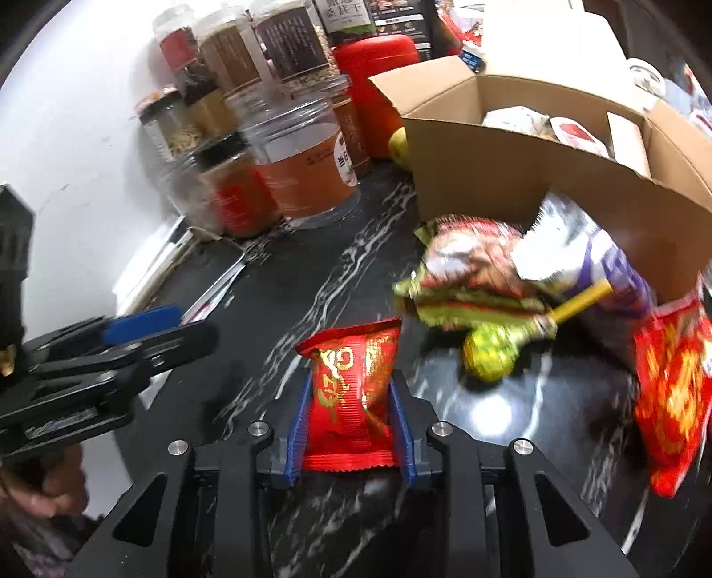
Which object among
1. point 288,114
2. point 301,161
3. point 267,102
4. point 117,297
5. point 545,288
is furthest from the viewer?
point 117,297

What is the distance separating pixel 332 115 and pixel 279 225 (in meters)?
0.12

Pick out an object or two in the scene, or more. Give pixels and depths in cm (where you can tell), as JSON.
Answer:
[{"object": "small red snack packet", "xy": [352, 387], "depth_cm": 9.9}, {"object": "black marble counter", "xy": [276, 311], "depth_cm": 19.4}, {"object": "silver-purple packet", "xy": [592, 254]}, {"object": "green-and-red packet", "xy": [472, 267], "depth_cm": 11.4}, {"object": "larger red packet", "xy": [672, 391]}, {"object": "green lollipop", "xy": [490, 356], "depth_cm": 10.8}]

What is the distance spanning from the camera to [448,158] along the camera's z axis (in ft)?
0.47

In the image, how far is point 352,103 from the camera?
8.85 inches

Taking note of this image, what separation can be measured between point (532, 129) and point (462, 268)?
238mm

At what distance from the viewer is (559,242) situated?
3.68 inches

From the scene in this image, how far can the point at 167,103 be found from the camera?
18.9 centimetres

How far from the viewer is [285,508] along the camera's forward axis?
10.9cm

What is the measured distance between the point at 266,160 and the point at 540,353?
236 mm

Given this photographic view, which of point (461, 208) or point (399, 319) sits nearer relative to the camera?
point (399, 319)

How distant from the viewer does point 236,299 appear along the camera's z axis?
216 mm

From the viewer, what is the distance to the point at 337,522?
100 millimetres

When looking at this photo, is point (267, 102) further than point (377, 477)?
Yes

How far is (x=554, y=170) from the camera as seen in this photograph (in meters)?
0.10

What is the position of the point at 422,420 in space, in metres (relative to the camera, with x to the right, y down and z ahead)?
(0.023, 0.038, 0.081)

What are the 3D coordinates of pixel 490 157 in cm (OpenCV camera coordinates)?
(7.9, -8.3, 12.4)

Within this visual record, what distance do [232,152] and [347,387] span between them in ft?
0.73
